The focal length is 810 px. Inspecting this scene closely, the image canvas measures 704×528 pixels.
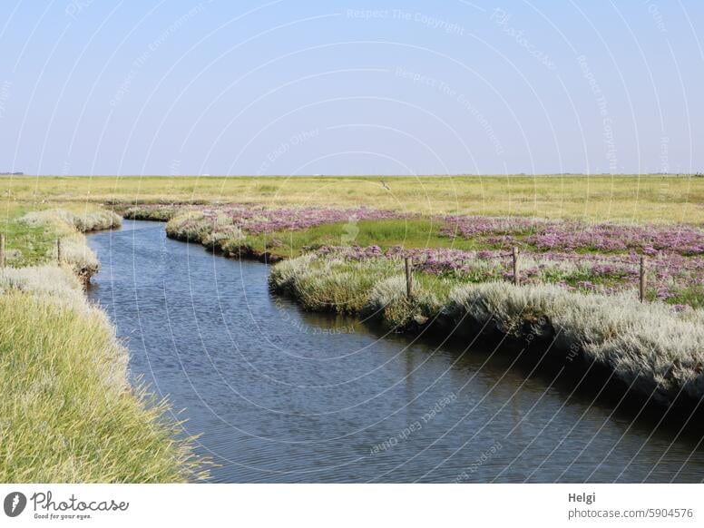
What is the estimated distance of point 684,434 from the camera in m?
12.6

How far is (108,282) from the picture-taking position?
1221 inches

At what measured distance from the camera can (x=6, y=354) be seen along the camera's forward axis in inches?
401

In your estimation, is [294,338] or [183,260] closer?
[294,338]

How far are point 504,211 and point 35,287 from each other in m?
43.8

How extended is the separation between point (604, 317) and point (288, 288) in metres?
13.9

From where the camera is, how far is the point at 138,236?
53468 mm

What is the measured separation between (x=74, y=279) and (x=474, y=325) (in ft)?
44.3

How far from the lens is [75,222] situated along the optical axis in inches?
2274

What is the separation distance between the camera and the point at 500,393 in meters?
15.8

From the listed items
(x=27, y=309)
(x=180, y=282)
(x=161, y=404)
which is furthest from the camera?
(x=180, y=282)

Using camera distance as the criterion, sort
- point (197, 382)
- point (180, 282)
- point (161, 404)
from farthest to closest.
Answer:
point (180, 282), point (197, 382), point (161, 404)

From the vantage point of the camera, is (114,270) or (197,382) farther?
(114,270)

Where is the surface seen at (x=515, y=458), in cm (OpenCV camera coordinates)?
(242, 288, 1196)

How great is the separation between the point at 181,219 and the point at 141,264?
24247 millimetres

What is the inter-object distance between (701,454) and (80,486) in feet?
29.9

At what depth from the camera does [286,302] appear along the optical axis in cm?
2712

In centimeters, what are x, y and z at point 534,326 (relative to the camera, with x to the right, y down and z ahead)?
(428, 146, 1893)

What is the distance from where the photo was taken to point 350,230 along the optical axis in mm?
43313

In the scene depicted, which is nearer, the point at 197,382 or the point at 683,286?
the point at 197,382

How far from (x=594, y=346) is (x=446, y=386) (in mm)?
3070

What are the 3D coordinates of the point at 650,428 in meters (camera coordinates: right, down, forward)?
(4.82, 2.66, 13.08)

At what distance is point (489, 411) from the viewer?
14.6 m
